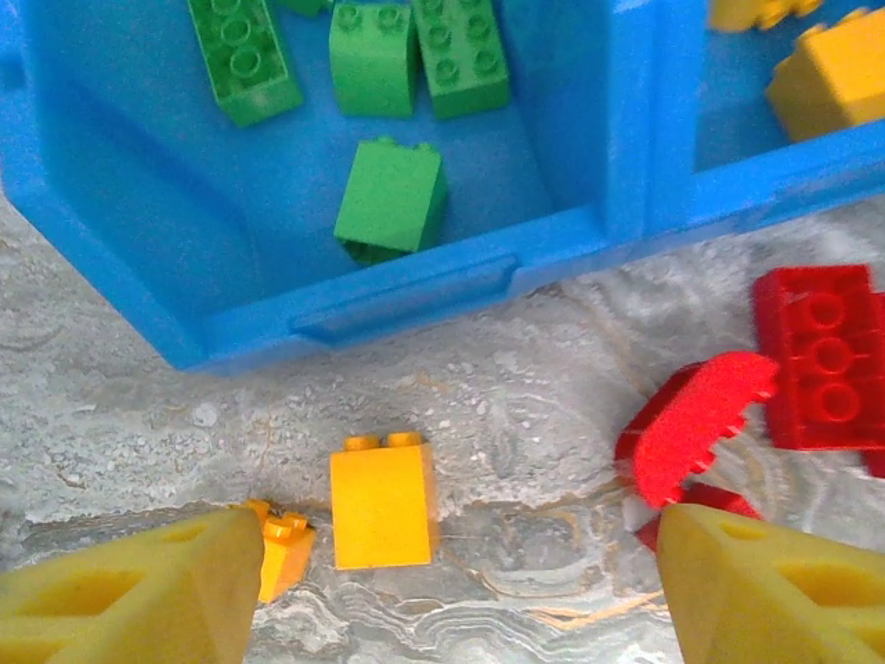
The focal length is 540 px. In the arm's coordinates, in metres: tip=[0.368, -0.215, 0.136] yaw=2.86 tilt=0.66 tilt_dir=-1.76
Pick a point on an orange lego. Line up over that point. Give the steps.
Orange lego: at (382, 484)
Where the gripper would land: (478, 490)
Gap right in the picture ≈ -0.033 m
Gap up in the picture ≈ 0.003 m
Picture right, in the arm's axes = (cos(yaw), sin(yaw)) = (cos(2.86), sin(2.86)) = (-0.961, 0.278)
Picture up, in the arm's axes = (-sin(yaw), cos(yaw)) = (-0.278, -0.961)
Move = gap right × picture right + gap up × picture up = -0.033 × (-0.961, 0.278) + 0.003 × (-0.278, -0.961) = (0.031, -0.012) m
Goal = tip + move = (0.368, -0.215) + (0.031, -0.012) = (0.399, -0.227) m
Distance to move = √(0.031² + (-0.012)²) = 0.033 m
Lined up already (within 0.02 m)? 0.033 ≥ 0.02, so no
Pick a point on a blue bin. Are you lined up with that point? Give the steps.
Blue bin: at (638, 144)
Where the gripper would land: (478, 490)
Gap right in the picture ≈ 0.045 m
Gap up in the picture ≈ 0.092 m
Picture right, in the arm's axes = (cos(yaw), sin(yaw)) = (cos(2.86), sin(2.86)) = (-0.961, 0.278)
Picture up, in the arm's axes = (-sin(yaw), cos(yaw)) = (-0.278, -0.961)
Move = gap right × picture right + gap up × picture up = 0.045 × (-0.961, 0.278) + 0.092 × (-0.278, -0.961) = (-0.069, -0.076) m
Goal = tip + move = (0.368, -0.215) + (-0.069, -0.076) = (0.299, -0.291) m
Distance to move = √((-0.069)² + (-0.076)²) = 0.103 m
Lined up (within 0.02 m)? 0.103 ≥ 0.02, so no
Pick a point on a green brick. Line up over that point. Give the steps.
Green brick: at (246, 62)
Where the gripper would land: (478, 490)
Gap right in the picture ≈ -0.094 m
Gap up in the picture ≈ 0.173 m
Picture right, in the arm's axes = (cos(yaw), sin(yaw)) = (cos(2.86), sin(2.86)) = (-0.961, 0.278)
Picture up, in the arm's axes = (-sin(yaw), cos(yaw)) = (-0.278, -0.961)
Move = gap right × picture right + gap up × picture up = -0.094 × (-0.961, 0.278) + 0.173 × (-0.278, -0.961) = (0.042, -0.192) m
Goal = tip + move = (0.368, -0.215) + (0.042, -0.192) = (0.410, -0.407) m
Distance to move = √(0.042² + (-0.192)²) = 0.197 m
Lined up already (within 0.02 m)? 0.197 ≥ 0.02, so no
